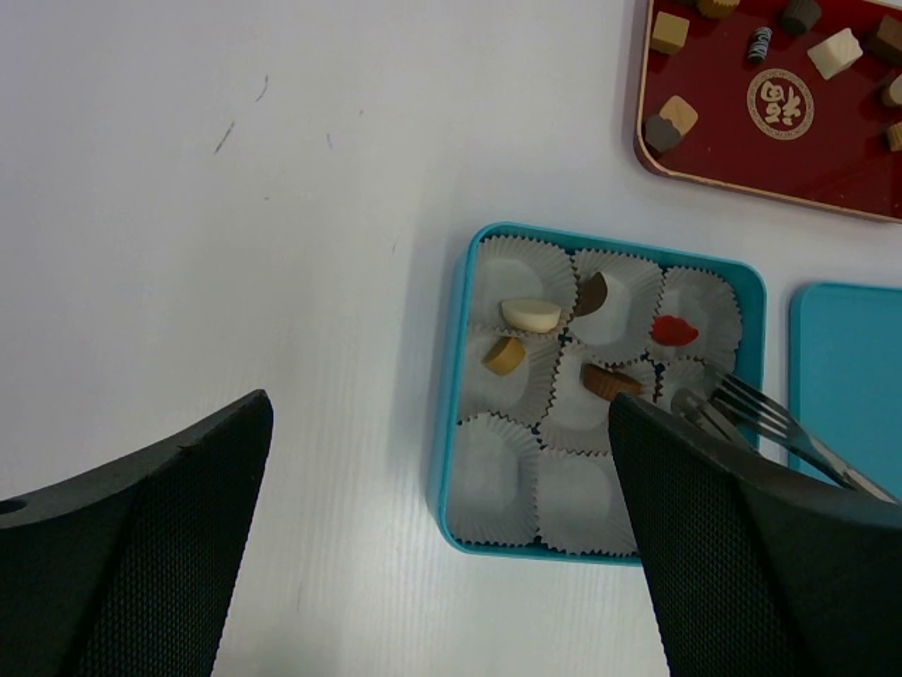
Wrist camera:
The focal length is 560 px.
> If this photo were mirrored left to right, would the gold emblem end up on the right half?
No
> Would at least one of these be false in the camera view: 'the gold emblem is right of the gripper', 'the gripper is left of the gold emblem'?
No
